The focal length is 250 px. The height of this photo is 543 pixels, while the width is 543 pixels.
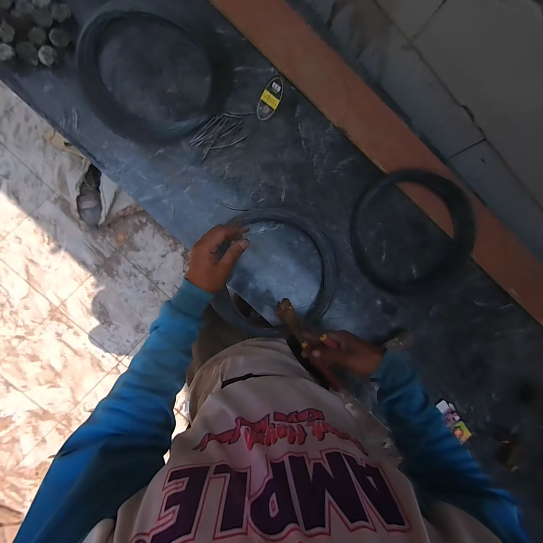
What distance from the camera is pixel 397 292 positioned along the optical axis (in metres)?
0.641

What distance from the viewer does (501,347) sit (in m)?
0.663

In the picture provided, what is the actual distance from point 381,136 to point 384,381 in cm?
54.1

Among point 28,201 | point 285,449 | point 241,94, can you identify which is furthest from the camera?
point 28,201

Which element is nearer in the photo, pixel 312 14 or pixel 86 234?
pixel 312 14

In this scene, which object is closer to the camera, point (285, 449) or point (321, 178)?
point (285, 449)

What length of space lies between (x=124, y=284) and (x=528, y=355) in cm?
154.9

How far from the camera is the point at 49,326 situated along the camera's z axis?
1.221 metres

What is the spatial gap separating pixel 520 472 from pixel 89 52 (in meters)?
1.468

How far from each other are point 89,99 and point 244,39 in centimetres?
36.8

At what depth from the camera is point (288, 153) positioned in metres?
0.598

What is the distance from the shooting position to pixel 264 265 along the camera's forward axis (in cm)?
59.5

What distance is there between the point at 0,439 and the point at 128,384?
4.768 ft

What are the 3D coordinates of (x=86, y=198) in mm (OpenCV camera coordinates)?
(-780, -308, 1071)

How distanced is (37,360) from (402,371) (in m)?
1.565

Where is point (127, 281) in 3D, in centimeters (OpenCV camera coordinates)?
(-72.4, 4.9, 128.1)

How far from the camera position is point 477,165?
70.3 cm

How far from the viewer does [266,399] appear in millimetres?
349

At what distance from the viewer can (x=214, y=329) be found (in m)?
0.660

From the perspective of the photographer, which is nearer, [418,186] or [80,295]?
[418,186]

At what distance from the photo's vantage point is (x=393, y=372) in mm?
403

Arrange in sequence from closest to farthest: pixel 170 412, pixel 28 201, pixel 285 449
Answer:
pixel 285 449 < pixel 170 412 < pixel 28 201

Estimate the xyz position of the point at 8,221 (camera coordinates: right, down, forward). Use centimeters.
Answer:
(-122.7, -23.5, 118.5)
